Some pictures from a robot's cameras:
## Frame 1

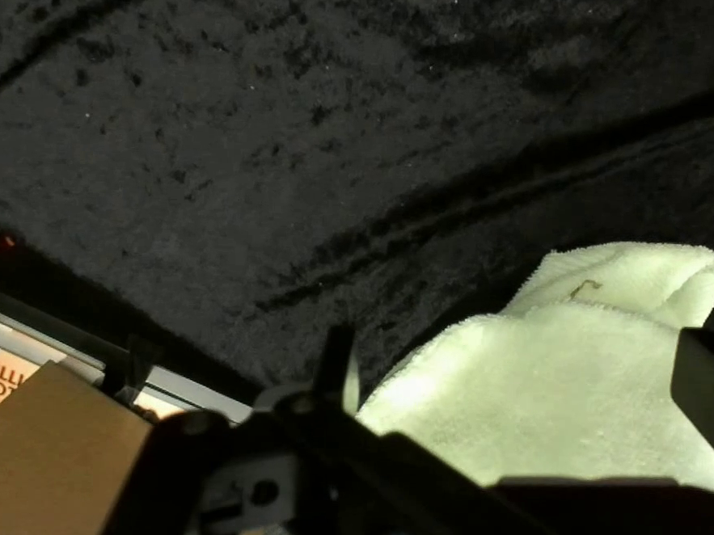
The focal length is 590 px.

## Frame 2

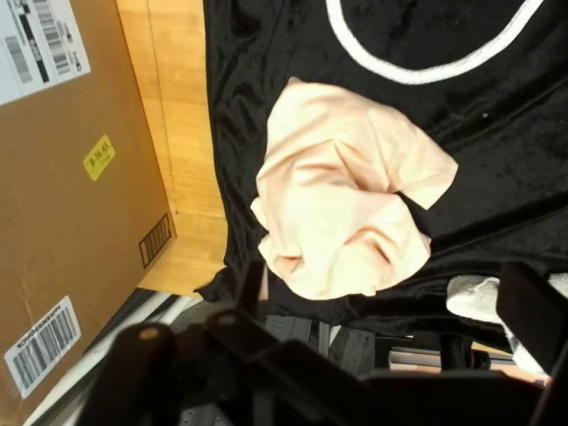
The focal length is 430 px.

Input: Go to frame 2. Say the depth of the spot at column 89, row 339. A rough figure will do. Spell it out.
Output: forty-five centimetres
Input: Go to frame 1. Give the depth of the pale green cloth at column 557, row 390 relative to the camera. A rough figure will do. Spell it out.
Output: twenty-one centimetres
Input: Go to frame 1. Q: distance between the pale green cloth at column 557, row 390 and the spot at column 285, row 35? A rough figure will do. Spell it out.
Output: eighteen centimetres
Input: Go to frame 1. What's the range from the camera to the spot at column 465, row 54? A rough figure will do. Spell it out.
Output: twenty-four centimetres
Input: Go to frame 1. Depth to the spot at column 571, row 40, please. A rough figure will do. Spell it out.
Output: twenty-three centimetres
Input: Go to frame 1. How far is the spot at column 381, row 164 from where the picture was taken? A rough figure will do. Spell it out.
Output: twenty-seven centimetres
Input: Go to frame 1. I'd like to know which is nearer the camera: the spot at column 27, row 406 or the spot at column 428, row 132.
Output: the spot at column 428, row 132
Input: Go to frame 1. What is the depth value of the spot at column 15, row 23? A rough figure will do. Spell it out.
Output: twenty-seven centimetres
